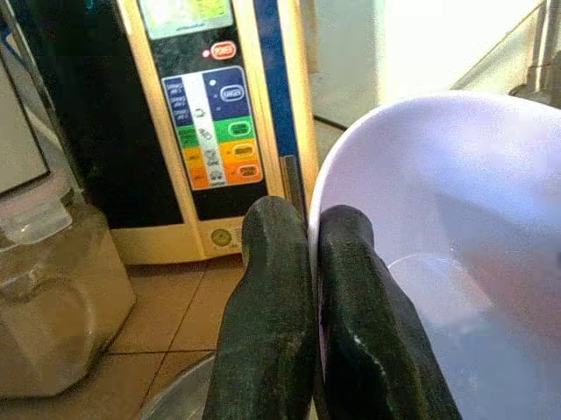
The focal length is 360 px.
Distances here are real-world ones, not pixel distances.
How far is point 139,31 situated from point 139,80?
3.7cm

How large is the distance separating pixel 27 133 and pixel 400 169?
0.840ft

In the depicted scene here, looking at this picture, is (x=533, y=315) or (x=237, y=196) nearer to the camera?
(x=533, y=315)

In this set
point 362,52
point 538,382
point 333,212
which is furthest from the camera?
point 362,52

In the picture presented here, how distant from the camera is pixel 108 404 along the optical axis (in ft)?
0.801

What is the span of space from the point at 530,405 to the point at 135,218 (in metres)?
0.323

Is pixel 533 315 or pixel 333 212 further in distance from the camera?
pixel 533 315

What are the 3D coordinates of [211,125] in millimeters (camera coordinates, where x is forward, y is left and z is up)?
(300, 60, 73)

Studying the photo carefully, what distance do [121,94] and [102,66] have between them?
2.5 cm

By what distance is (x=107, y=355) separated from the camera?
11.11 inches

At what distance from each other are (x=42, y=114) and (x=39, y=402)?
0.233m

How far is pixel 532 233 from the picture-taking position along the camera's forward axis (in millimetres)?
146

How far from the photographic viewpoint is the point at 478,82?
16.69 inches

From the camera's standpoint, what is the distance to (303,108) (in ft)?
0.977

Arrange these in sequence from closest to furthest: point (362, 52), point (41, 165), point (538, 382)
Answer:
point (538, 382), point (41, 165), point (362, 52)

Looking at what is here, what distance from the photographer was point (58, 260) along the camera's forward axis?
0.240 m

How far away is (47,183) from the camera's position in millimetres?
252

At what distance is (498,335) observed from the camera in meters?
0.147

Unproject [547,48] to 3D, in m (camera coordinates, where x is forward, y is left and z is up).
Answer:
(0.386, -0.292, 0.180)

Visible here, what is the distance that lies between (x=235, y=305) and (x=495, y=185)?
0.434 ft

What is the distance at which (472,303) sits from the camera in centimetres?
15.3

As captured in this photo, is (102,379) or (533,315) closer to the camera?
(533,315)

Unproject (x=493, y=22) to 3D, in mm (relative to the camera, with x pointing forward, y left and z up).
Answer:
(396, -239, 215)
